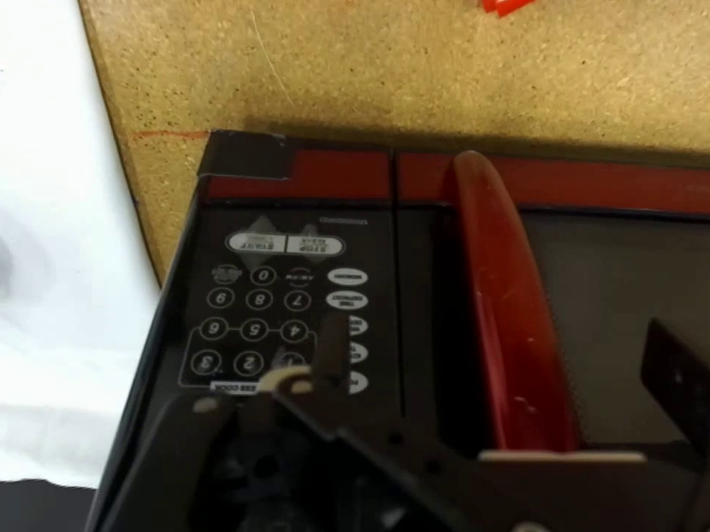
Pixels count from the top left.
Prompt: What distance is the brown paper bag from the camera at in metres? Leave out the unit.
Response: no brown paper bag in view

Prompt: Locate the red door handle and estimate the distance from the camera (metres).
Response: <517, 326>, 0.174 m

